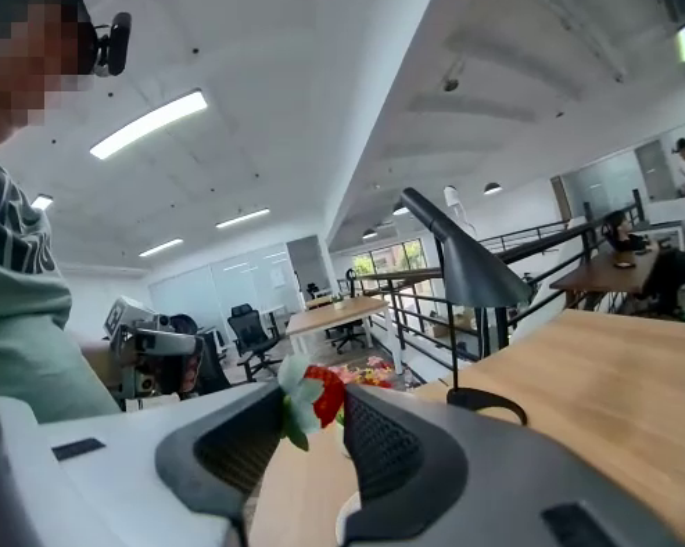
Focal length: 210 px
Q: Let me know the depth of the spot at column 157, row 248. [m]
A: 3.648 m
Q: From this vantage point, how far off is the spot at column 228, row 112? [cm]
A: 226.3 cm
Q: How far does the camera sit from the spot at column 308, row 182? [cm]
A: 509.5 cm
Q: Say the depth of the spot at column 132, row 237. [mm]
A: 3893 mm
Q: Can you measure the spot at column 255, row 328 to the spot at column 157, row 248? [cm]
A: 322.1 cm
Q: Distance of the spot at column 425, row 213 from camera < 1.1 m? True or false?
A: True
